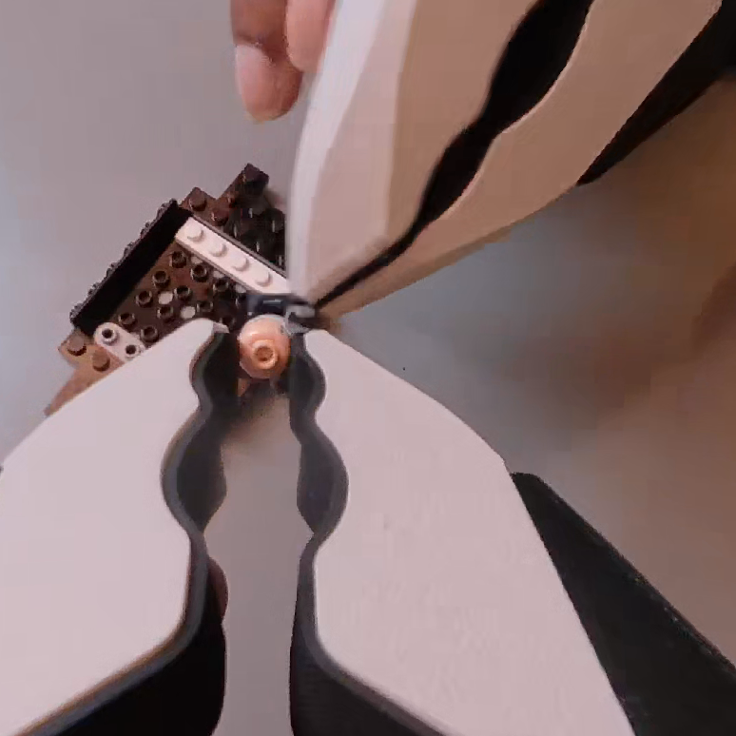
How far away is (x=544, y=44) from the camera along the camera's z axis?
14.5 centimetres

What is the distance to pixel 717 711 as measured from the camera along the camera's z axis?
71 mm

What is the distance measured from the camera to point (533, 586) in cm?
8.1

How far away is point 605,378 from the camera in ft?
0.77

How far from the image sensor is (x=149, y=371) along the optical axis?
109mm

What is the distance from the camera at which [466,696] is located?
6.8 cm

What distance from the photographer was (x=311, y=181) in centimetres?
13.1

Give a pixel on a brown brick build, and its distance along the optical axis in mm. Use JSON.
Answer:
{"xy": [191, 275], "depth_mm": 223}
